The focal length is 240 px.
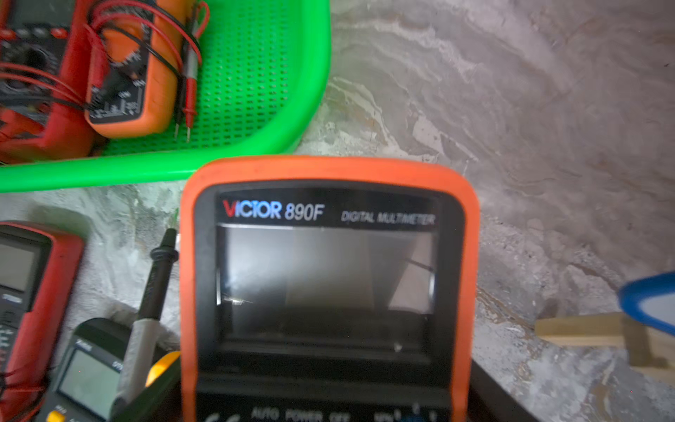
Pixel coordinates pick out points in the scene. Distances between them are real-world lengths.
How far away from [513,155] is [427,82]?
95 millimetres

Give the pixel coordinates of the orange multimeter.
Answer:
(329,285)

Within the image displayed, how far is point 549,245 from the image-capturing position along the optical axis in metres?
0.188

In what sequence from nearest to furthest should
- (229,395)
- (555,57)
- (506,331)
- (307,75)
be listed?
(229,395) → (307,75) → (506,331) → (555,57)

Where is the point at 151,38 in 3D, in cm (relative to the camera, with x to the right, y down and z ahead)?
(-15.2, -14.0, 20.8)

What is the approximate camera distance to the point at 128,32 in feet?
0.680

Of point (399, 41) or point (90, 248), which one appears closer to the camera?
point (399, 41)

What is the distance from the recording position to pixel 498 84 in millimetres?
209

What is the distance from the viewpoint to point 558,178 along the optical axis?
0.193 meters

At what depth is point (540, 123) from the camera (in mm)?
201

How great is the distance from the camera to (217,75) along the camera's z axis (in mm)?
249

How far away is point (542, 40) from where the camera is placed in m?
0.210

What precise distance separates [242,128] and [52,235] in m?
0.204

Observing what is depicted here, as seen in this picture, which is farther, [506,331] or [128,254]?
[128,254]

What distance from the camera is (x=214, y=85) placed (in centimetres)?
24.7

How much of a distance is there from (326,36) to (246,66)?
14.8 cm

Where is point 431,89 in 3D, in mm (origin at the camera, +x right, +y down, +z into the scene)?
(99, -102, 217)

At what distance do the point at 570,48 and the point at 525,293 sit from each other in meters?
0.201
